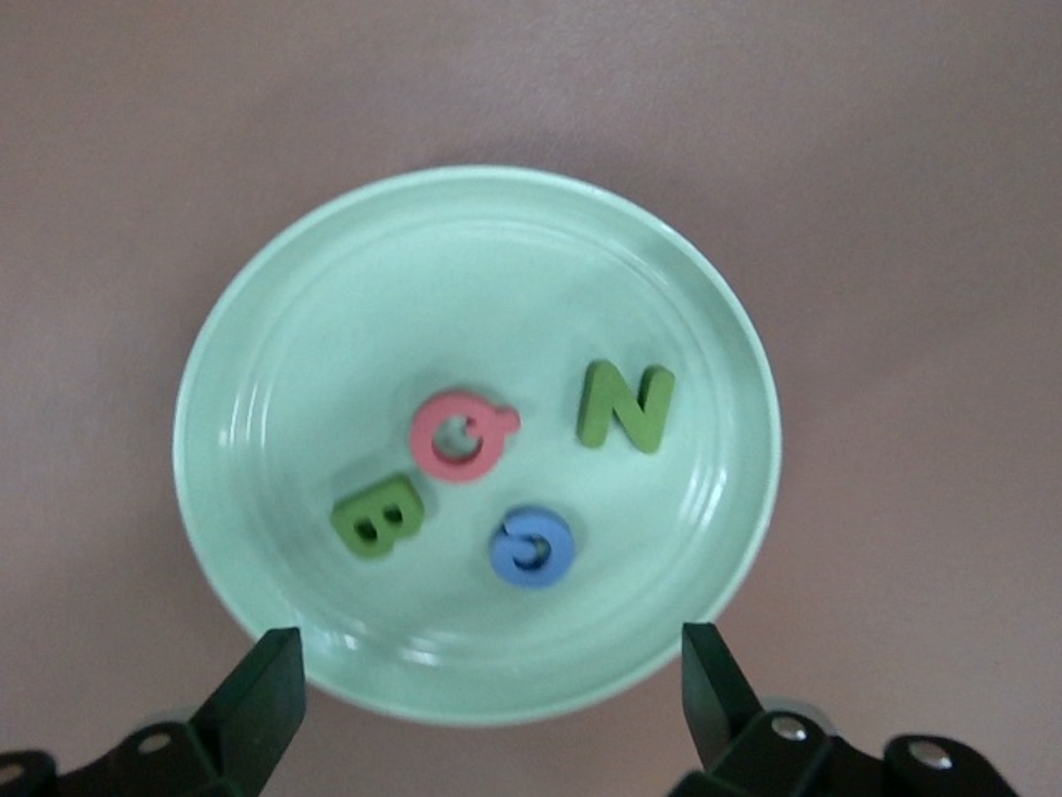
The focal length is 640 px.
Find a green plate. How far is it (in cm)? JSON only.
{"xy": [488, 281], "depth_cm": 21.4}
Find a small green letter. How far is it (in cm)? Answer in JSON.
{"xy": [606, 394], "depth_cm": 22.4}
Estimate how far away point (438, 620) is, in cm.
25.0
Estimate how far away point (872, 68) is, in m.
0.20
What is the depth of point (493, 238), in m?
0.21
